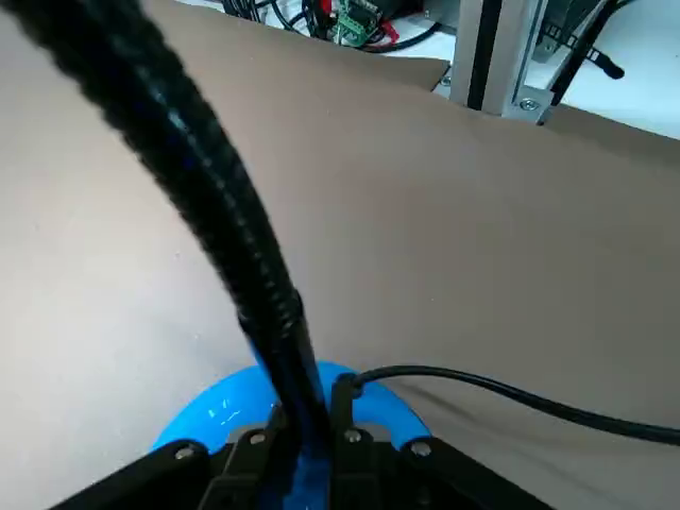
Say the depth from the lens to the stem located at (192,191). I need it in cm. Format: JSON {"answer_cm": 5.3}
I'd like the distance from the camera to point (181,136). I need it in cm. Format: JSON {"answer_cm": 4.8}
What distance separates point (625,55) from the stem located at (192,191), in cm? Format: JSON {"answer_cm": 37.7}
